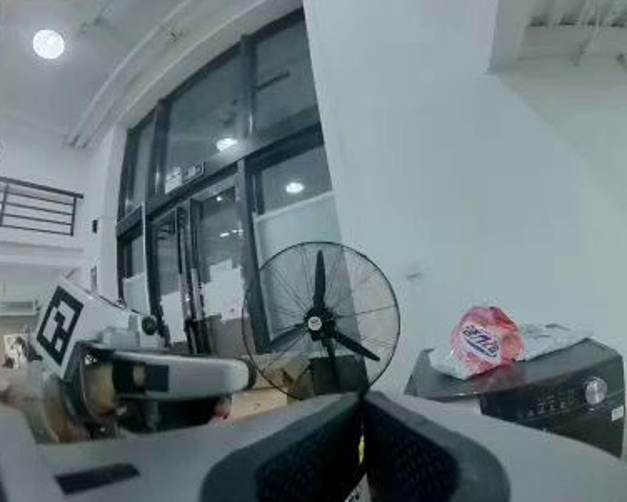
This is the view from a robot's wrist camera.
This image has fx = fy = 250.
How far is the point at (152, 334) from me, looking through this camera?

around 0.217 meters

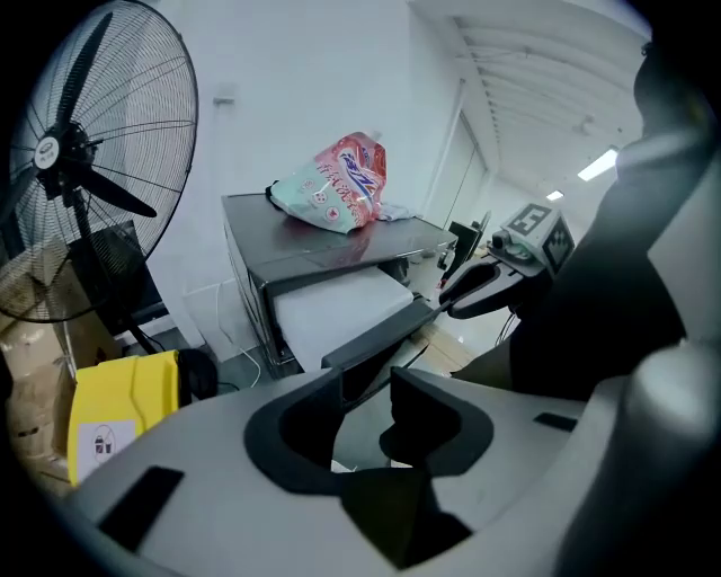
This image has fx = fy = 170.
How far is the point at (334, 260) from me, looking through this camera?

around 0.209 meters

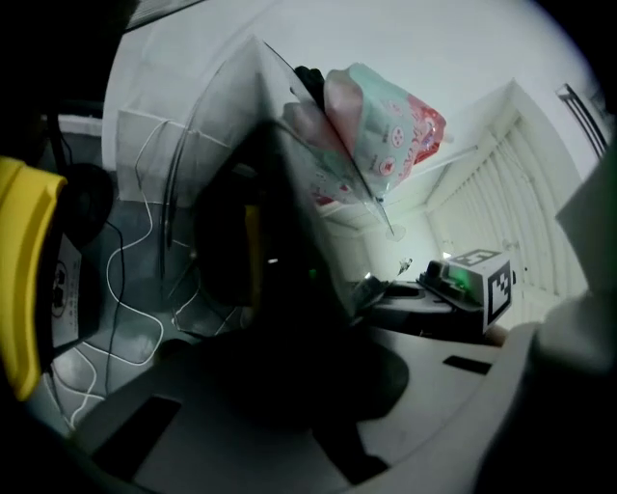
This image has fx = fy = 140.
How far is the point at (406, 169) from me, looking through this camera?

around 0.159 meters

